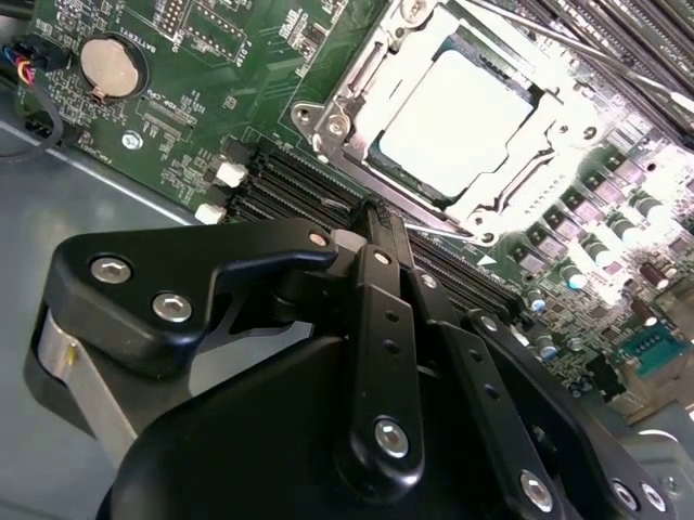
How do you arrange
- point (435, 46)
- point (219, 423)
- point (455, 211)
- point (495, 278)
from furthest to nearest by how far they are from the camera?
point (495, 278) → point (455, 211) → point (435, 46) → point (219, 423)

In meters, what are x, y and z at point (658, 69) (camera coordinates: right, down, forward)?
(0.110, -0.066, 0.149)

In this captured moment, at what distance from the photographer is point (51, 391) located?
0.081 metres

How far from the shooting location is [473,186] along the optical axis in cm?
17.1

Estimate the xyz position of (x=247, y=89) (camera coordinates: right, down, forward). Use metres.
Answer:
(-0.037, -0.063, 0.160)

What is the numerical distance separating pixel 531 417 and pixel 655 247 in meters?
0.139

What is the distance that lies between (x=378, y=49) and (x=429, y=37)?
0.017 m

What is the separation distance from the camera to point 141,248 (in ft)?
0.273

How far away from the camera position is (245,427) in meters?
0.064

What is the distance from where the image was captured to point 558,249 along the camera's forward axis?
185 millimetres

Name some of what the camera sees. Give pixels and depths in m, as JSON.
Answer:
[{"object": "cpu", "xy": [455, 114], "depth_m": 0.154}, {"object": "green motherboard", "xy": [195, 130], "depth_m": 0.169}]

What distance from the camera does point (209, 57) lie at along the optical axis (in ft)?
0.506

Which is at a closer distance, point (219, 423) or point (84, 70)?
point (219, 423)

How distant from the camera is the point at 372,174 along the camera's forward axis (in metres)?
0.172

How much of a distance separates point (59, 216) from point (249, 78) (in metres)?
0.085

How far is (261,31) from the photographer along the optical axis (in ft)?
0.490

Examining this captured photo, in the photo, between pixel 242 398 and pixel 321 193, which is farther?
pixel 321 193

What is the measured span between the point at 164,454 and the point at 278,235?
0.062 meters
